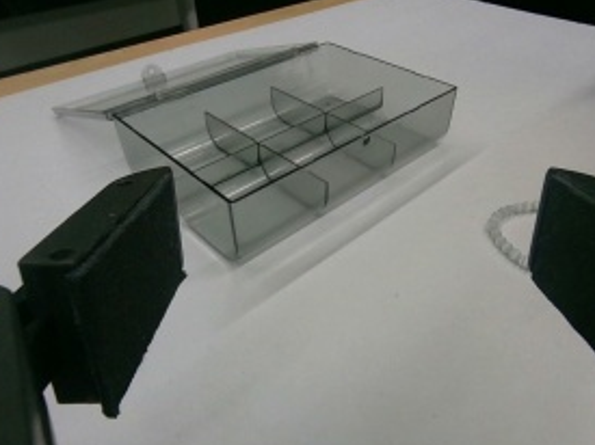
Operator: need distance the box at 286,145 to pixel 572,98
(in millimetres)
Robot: 260 millimetres
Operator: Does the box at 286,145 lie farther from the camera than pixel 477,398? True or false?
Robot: true
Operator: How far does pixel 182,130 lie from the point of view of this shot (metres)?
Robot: 0.325 metres
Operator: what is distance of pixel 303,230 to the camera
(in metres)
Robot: 0.268 metres
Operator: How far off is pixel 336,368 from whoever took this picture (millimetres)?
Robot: 197 millimetres
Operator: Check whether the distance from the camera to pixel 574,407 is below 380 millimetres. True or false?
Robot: true
